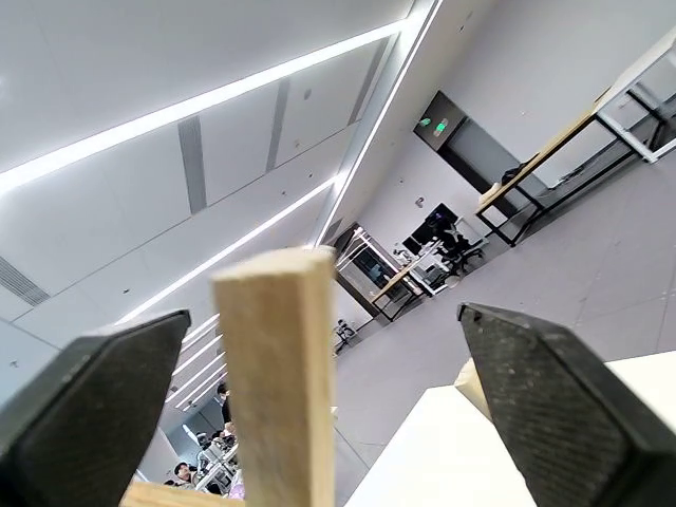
Measured from the camera, the surface at x=517, y=372 is 0.071 metres away.
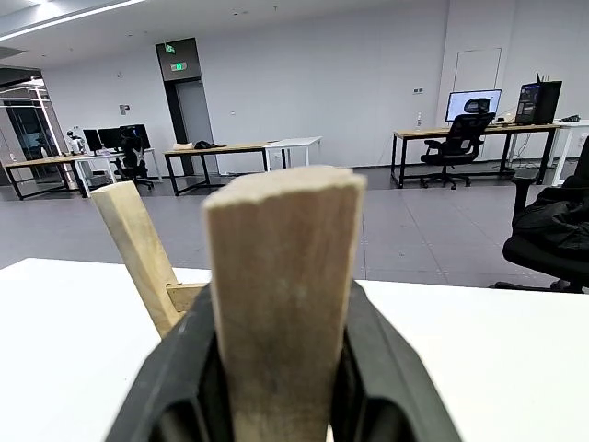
Measured from the camera, the surface at x=548, y=216 is 0.953 metres away.
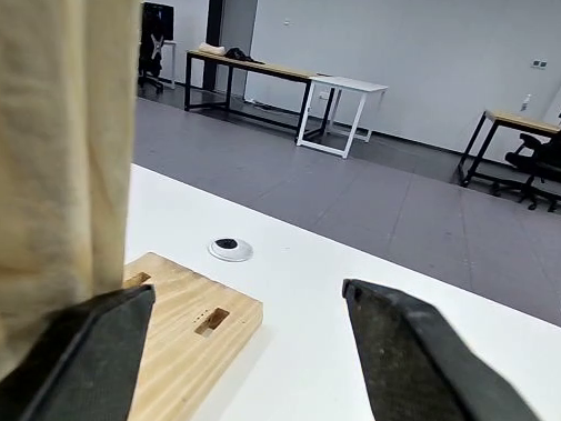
Measured from the camera, the surface at x=187, y=256 is 0.391 metres away.
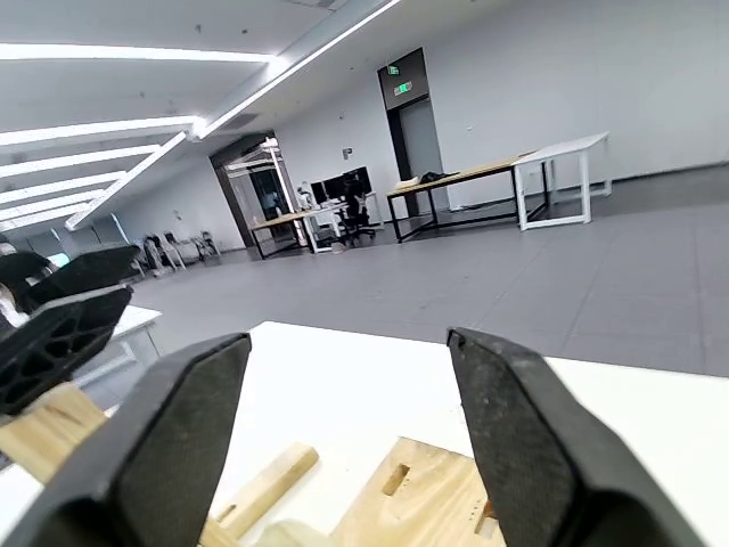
Measured from the camera, the surface at x=418, y=529 is 0.255 metres away.
